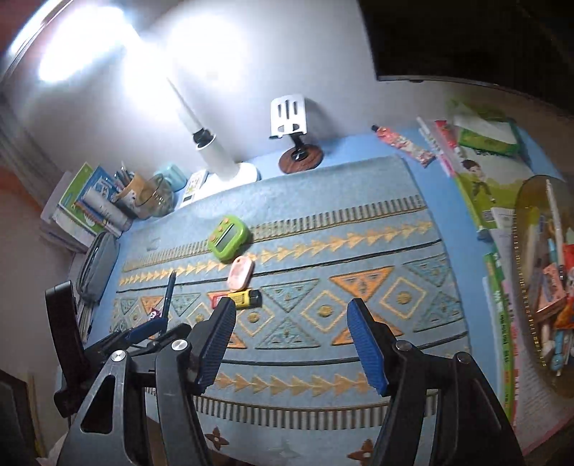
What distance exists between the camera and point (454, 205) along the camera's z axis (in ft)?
0.875

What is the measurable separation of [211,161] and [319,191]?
0.733 ft

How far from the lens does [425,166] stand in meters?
0.319

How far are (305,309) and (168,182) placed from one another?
47.9cm

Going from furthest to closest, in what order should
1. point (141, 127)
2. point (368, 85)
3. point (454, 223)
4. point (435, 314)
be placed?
1. point (141, 127)
2. point (368, 85)
3. point (454, 223)
4. point (435, 314)

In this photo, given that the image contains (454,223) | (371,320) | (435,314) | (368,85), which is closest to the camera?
(371,320)

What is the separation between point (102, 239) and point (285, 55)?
636mm

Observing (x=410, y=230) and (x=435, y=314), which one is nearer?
(x=435, y=314)

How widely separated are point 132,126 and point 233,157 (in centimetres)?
28.3

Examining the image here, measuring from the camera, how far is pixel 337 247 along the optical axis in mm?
301

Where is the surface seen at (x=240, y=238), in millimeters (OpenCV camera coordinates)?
(-80, -10, 340)

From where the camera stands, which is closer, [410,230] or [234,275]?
[410,230]

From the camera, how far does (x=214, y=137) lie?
372 mm

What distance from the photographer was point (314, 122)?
399 millimetres

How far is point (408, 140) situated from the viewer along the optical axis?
34.3 centimetres

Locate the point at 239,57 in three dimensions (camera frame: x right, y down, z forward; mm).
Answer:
(-91, -329, 276)

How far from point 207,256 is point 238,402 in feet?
0.819

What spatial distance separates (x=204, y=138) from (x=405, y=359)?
437 millimetres

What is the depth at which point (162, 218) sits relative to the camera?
47.4 centimetres

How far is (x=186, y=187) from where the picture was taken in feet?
1.758

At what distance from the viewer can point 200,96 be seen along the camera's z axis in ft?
1.110

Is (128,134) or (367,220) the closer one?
(367,220)

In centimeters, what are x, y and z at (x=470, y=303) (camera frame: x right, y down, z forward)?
(22.0, 7.2, 19.8)
